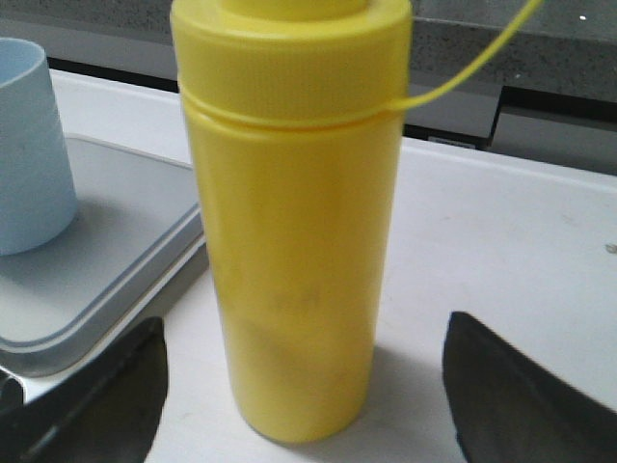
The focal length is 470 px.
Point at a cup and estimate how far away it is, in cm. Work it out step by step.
Pixel: (37, 190)
Opposite edges: (38, 45), (38, 245)
Apparent span = 245 - 45 = 200 px
Actual span ≈ 9.3 cm
Distance from the camera = focal length × actual span / apparent span = 470 × 9.3 / 200 = 21.9 cm
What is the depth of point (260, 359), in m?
0.161
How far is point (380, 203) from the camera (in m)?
0.137
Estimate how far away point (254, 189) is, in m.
0.118
